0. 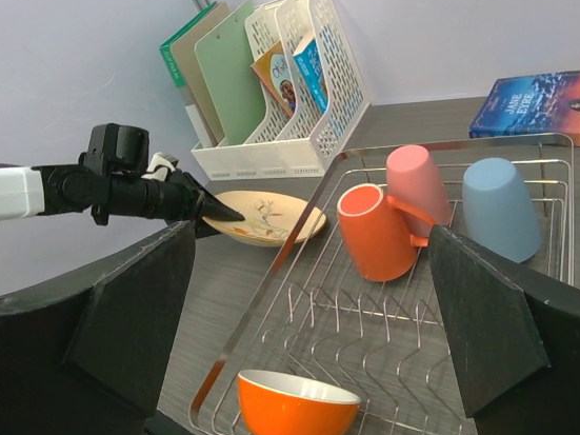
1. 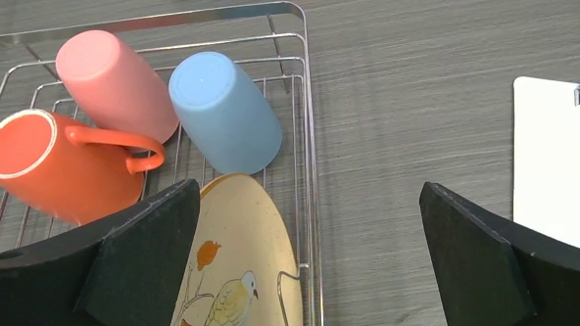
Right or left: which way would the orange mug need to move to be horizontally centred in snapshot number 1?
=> Right.
